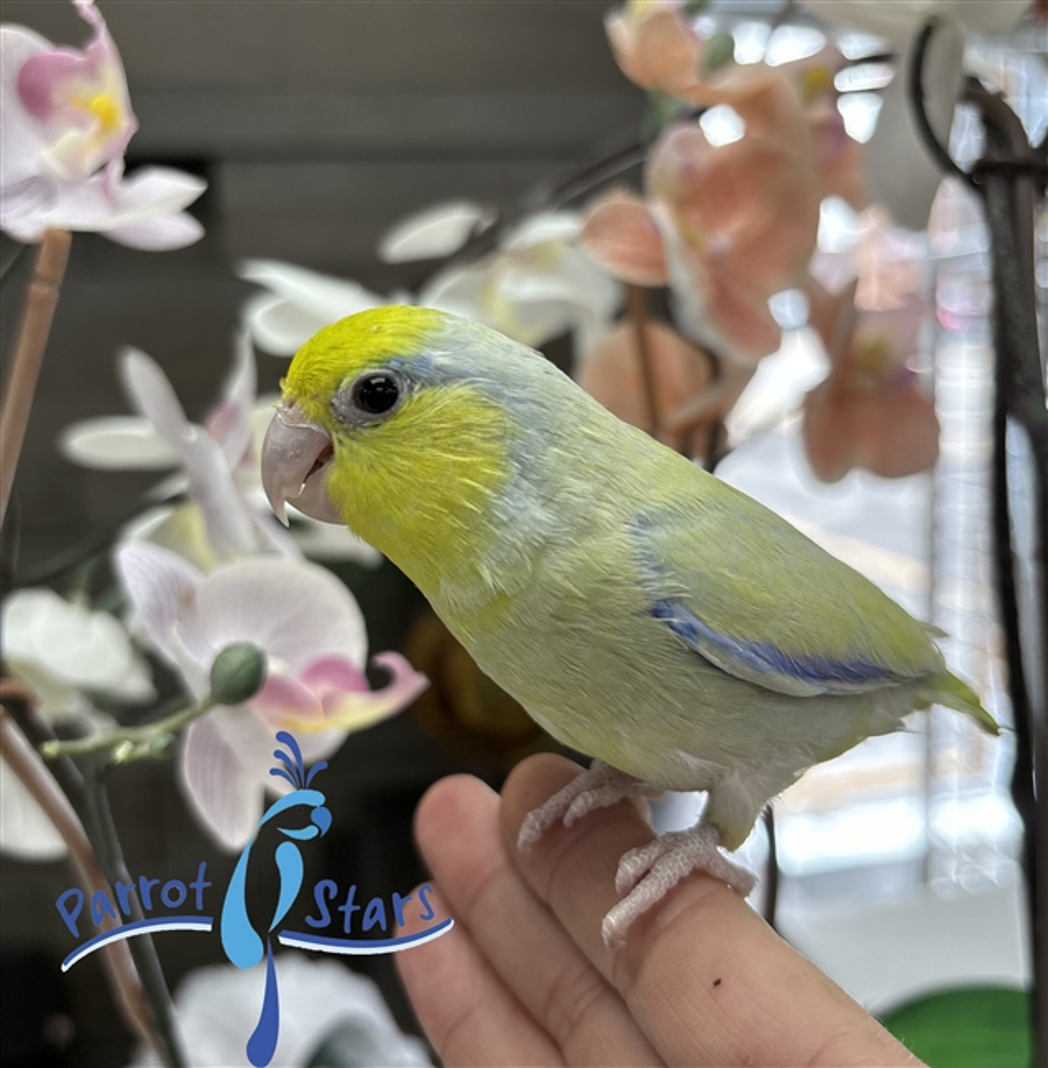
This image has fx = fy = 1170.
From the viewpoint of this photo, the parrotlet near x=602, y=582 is 6.1 in away.
